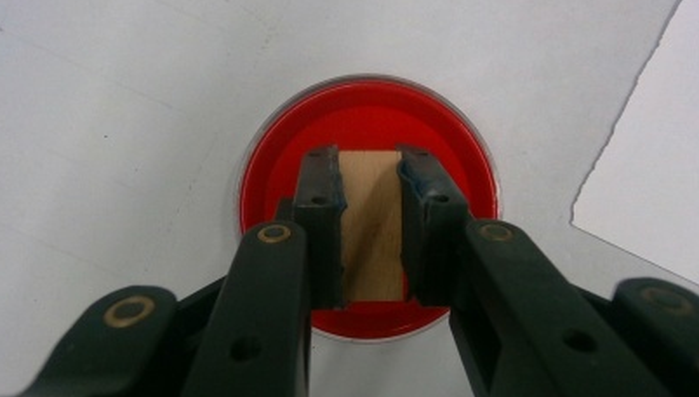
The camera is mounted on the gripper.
closer to camera: the wooden block at <372, 228> or the surface at <581, 152>? -> The wooden block at <372, 228>.
Please report the distance between the lens and the red dish at <369, 124>. A rough figure will do. -> 11 cm.
depth from camera for the surface at <122, 281>
A rough figure will do. -> 13 cm.
